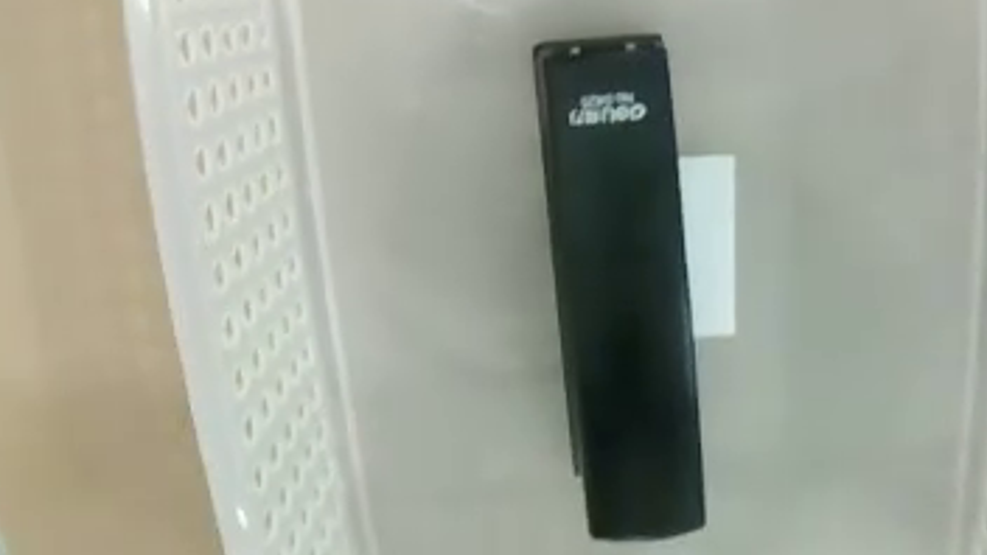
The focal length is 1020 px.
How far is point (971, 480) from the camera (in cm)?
29.8
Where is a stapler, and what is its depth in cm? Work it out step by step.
Location: (618, 284)
Endpoints: (599, 37), (644, 540)
Span in pixels = sqrt((644 - 599)^2 + (540 - 37)^2) = 505 px
True span ≈ 11.5 cm
Distance from the camera = focal length * true span / span in pixels = 1020 * 11.5 / 505 = 23.2 cm
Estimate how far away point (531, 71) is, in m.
0.253
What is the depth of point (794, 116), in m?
0.261
